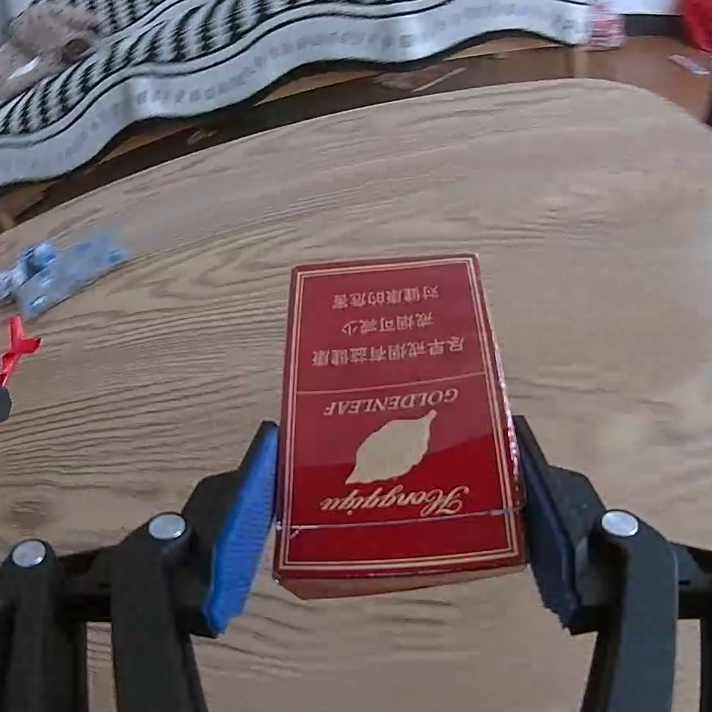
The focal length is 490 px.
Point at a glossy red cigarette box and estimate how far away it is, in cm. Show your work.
Location: (395, 418)
Edge pixels: (279, 433), (510, 416)
Span in pixels = √((510 - 279)² + (433 - 416)²) = 232 px
Real span ≈ 5.4 cm
Distance from the camera = focal length × real span / span in pixels = 490 × 5.4 / 232 = 11.4 cm
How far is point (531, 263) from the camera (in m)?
0.288
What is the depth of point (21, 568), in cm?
5.5
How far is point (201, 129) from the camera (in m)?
1.497
